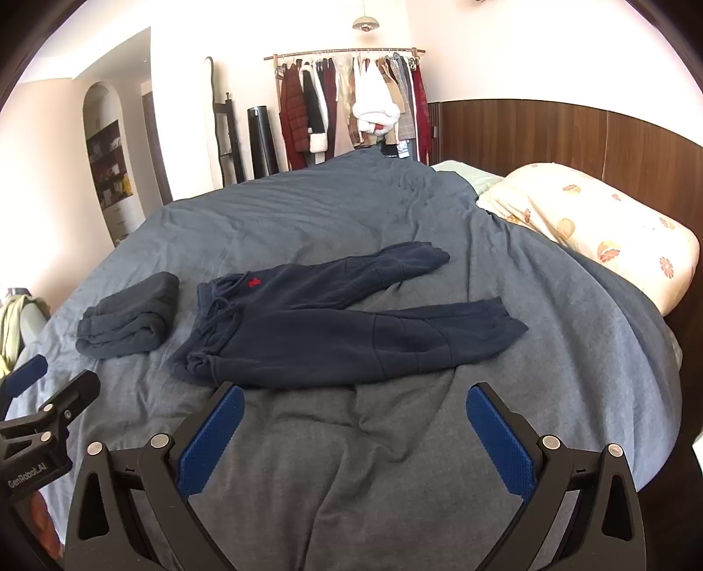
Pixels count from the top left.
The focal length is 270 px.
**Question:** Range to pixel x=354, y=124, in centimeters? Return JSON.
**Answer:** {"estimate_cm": 144.5}

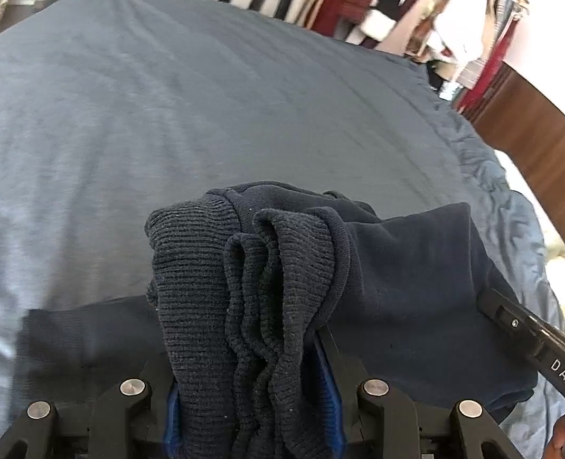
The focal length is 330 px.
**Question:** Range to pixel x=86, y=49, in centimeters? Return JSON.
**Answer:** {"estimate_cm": 49.8}

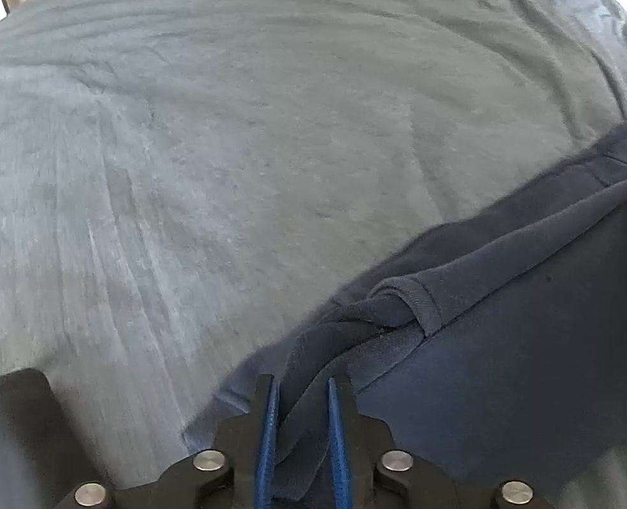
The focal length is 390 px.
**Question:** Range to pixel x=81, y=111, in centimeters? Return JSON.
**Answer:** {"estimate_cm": 36.4}

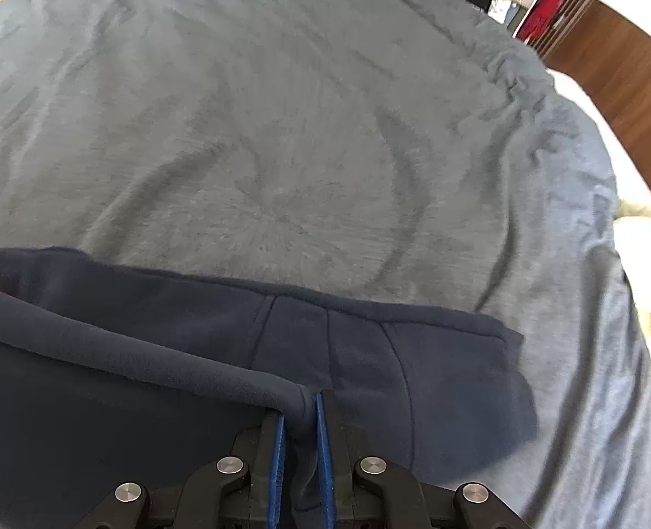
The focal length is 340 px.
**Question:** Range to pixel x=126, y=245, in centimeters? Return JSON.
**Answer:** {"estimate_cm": 19.4}

